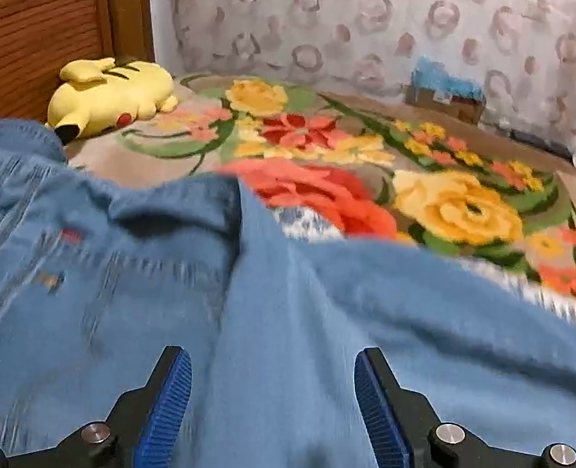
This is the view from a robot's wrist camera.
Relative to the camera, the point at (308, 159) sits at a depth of 0.92 m.
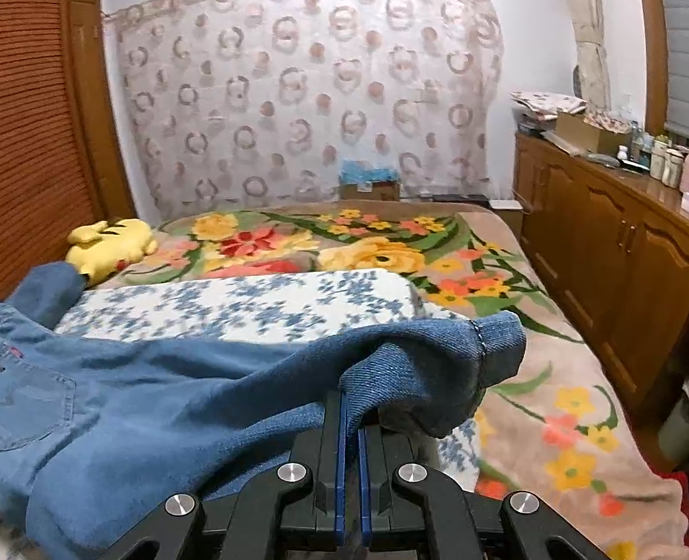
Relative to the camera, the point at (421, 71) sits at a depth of 1.71 m.
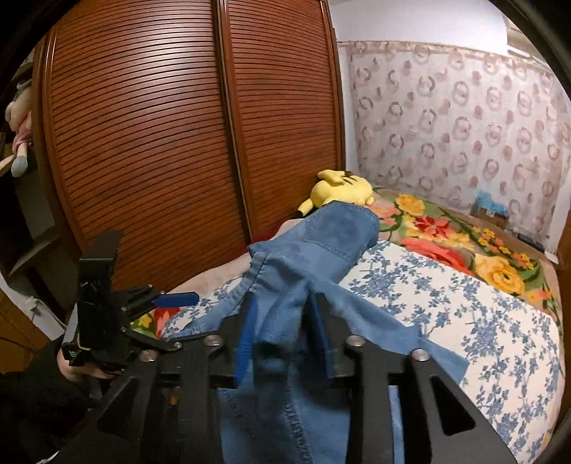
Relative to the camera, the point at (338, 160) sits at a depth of 1.31 m.
